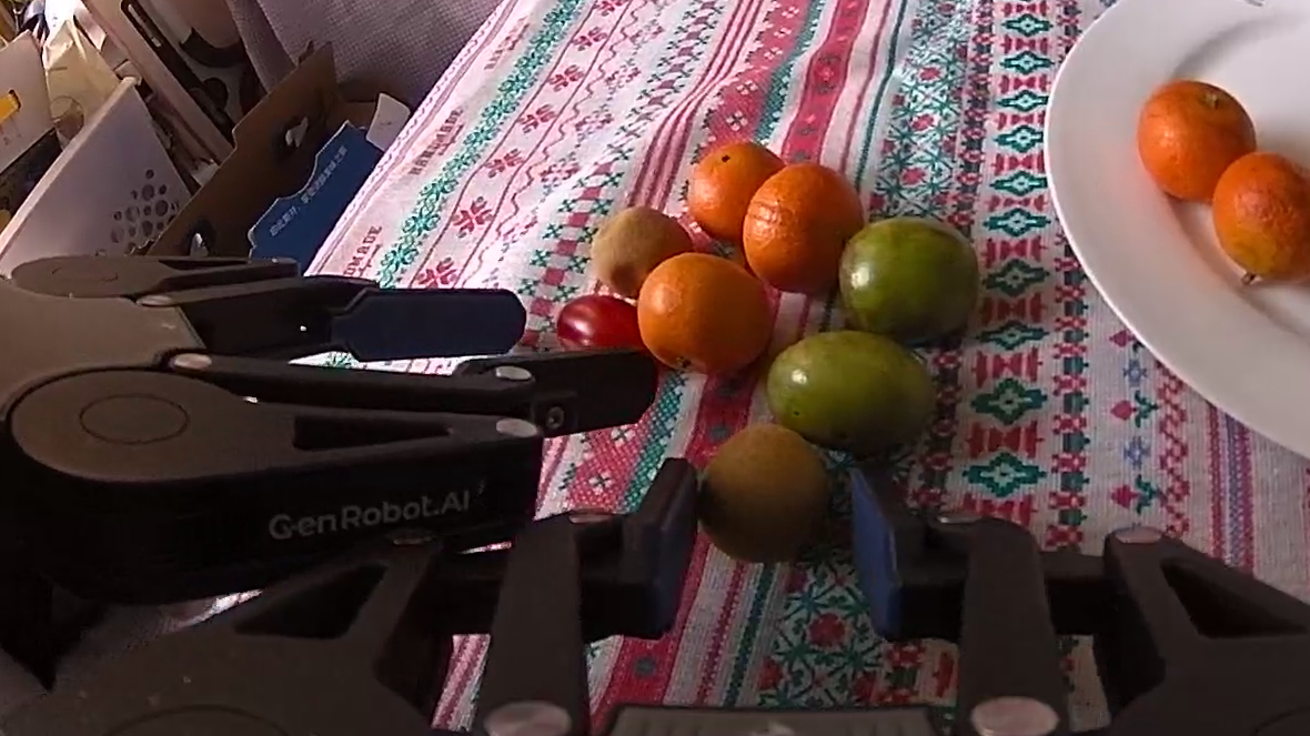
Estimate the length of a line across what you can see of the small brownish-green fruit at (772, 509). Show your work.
True size ≈ 2.6 cm
Endpoints: (767, 564), (781, 425)
Apparent size = sqrt((781 - 767)^2 + (564 - 425)^2) = 140 px
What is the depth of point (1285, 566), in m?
0.129
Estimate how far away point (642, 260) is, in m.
0.221
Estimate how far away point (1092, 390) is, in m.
0.168
